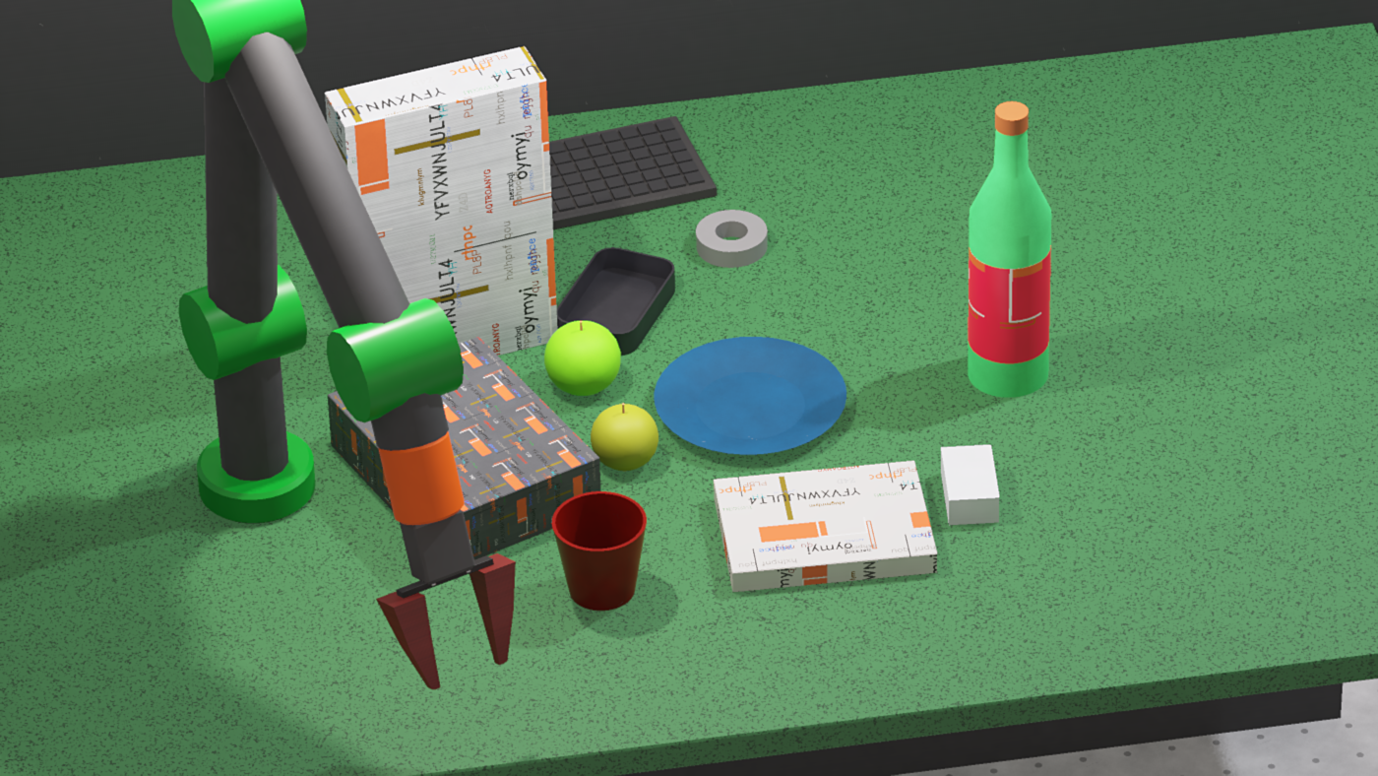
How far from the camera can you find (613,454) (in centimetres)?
528.3

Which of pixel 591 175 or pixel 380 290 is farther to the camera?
pixel 591 175

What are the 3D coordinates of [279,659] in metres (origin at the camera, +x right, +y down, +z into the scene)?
(-0.365, 0.242, 5.114)

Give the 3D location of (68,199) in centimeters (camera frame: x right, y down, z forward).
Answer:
(-61.4, -18.6, 567.8)

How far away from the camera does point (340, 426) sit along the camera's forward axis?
17.446ft

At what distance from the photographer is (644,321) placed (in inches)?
215.16

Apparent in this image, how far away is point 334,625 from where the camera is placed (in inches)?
202.70

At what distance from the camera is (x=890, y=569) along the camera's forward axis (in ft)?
16.989

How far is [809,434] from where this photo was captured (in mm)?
5328

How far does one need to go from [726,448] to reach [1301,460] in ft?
1.743

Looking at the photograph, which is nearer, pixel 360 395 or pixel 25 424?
pixel 360 395

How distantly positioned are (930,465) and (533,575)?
0.394 m

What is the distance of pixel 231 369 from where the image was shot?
516.3cm

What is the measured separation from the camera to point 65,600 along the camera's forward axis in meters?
5.186

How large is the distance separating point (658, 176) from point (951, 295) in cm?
33.6

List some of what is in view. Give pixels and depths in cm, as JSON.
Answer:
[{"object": "cup", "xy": [600, 548], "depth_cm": 518.9}]

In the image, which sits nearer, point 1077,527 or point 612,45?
point 1077,527

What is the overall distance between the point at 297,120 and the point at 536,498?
50.4 cm
